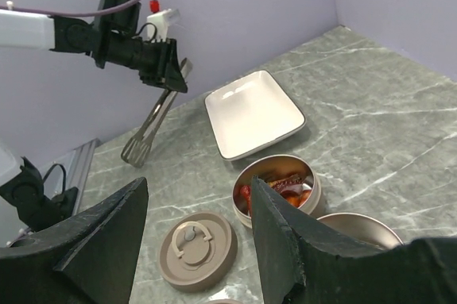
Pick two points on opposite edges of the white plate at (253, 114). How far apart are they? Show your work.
True span: about 15.1 cm
Edge pixels: (213, 131), (288, 96)
Span in the image = sqrt((288 - 213)^2 + (131 - 96)^2) = 83 px
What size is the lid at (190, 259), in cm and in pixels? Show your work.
True span: about 11.0 cm
Edge pixels: (170, 283), (226, 220)
Span in the image = sqrt((226 - 170)^2 + (283 - 220)^2) = 84 px
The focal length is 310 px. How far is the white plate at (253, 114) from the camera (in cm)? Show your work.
Distance = focal length * true span / span in the image = 310 * 15.1 / 83 = 56.4 cm
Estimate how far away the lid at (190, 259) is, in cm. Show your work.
Distance = focal length * true span / span in the image = 310 * 11.0 / 84 = 40.6 cm
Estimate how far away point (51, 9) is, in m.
0.679
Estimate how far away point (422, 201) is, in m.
0.357
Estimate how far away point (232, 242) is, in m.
0.410
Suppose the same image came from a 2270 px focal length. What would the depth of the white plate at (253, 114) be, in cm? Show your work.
Distance = focal length * true span / span in the image = 2270 * 15.1 / 83 = 413.0 cm
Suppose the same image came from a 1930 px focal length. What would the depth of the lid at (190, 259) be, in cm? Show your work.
Distance = focal length * true span / span in the image = 1930 * 11.0 / 84 = 252.7 cm
